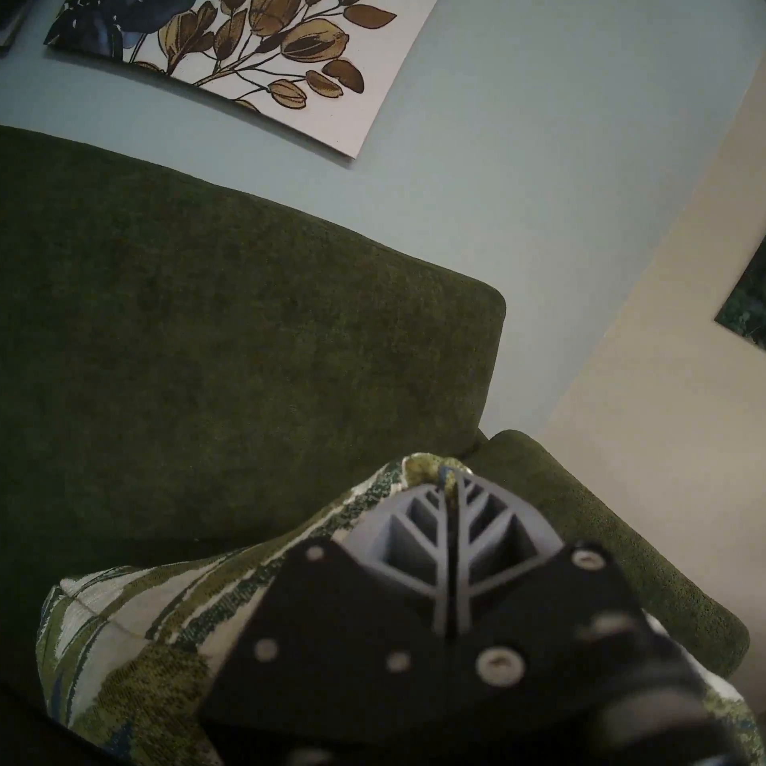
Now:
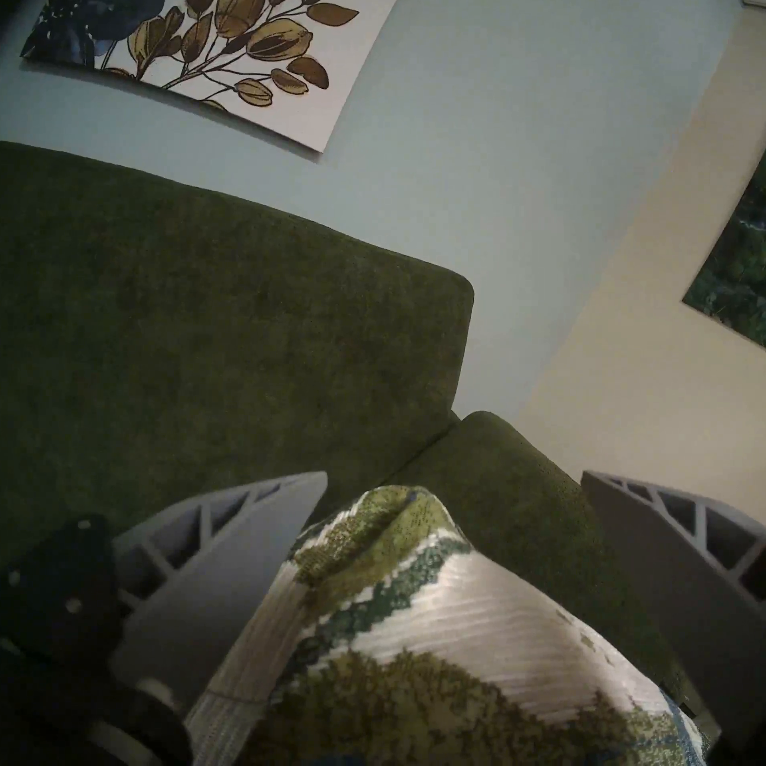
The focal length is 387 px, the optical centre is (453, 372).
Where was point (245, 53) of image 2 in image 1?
[279, 53]
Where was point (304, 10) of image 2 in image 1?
[340, 11]
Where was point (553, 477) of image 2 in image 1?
[587, 504]
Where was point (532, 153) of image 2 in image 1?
[566, 165]
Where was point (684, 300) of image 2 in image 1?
[716, 319]
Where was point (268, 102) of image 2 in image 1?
[302, 105]
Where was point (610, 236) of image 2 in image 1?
[642, 251]
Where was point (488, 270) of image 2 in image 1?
[518, 284]
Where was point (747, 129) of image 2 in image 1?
out of view
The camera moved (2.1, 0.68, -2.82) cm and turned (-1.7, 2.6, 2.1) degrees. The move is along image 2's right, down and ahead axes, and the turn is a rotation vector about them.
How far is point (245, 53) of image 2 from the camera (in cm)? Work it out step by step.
Same point in image 1: (279, 53)
Lens distortion: too large to triangulate
Depth ≈ 55.8 cm
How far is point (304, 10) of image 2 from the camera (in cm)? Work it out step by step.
Same point in image 1: (340, 11)
Lens distortion: too large to triangulate
Depth ≈ 56.1 cm
